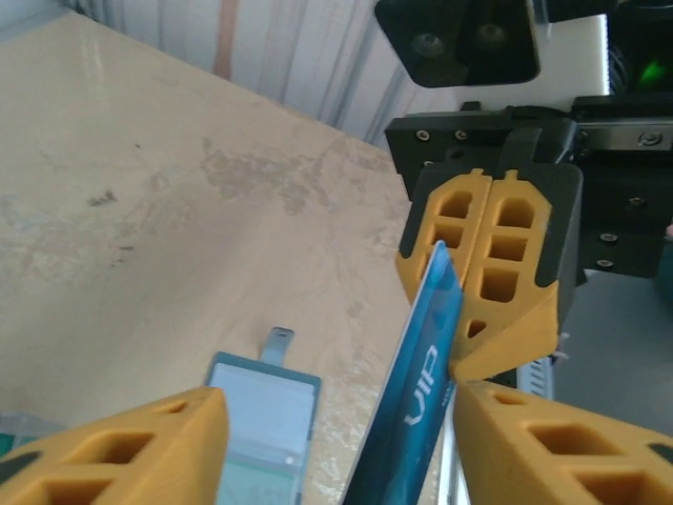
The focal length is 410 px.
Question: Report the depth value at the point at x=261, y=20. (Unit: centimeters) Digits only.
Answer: 66

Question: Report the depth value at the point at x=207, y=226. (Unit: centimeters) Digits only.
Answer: 48

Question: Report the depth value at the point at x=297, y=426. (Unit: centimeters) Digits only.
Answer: 37

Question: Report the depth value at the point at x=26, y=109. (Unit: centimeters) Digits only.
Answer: 50

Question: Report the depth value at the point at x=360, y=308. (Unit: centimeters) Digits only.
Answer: 47

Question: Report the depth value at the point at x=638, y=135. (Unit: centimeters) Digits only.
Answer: 13

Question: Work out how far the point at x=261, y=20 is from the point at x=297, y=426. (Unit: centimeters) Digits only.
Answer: 61

